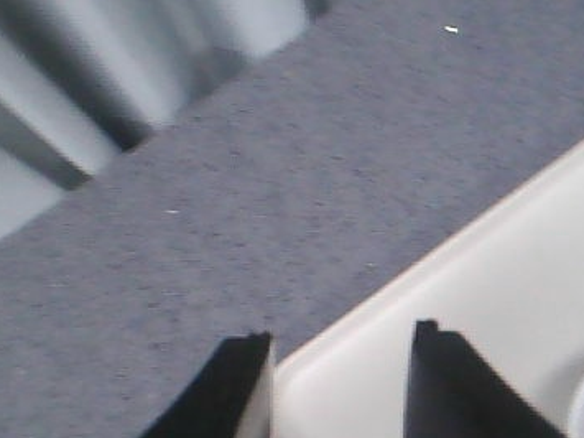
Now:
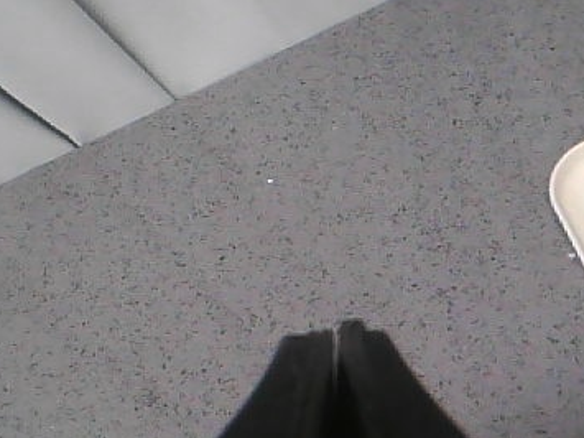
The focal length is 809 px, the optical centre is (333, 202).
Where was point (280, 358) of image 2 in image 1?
on the gripper
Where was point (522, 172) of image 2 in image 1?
hidden
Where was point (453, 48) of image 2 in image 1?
[138, 255]
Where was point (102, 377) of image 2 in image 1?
out of view
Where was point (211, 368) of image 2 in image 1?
out of view
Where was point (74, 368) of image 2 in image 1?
out of view
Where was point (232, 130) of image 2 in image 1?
out of view
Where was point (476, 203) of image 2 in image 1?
out of view
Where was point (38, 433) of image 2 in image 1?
out of view
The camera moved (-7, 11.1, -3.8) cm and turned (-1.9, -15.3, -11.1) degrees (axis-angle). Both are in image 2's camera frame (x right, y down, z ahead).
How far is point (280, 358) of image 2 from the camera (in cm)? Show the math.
Same point in image 1: it moves with the camera, so can't triangulate
Depth ≈ 10.2 cm
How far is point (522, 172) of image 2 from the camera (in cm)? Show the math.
Same point in image 1: hidden, so can't triangulate
Depth ≈ 49.5 cm
